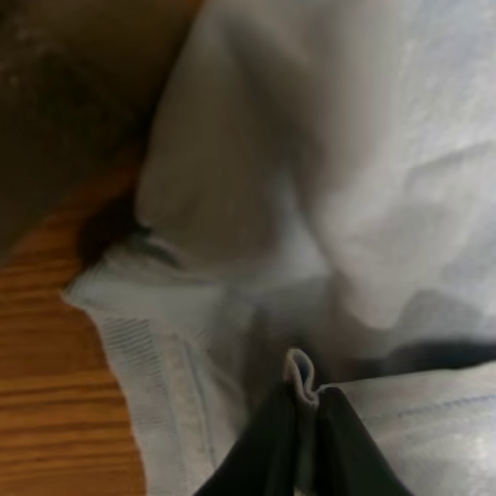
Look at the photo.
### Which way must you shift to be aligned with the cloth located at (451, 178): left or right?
Should be right.

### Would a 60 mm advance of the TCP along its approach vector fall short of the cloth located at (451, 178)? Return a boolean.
false

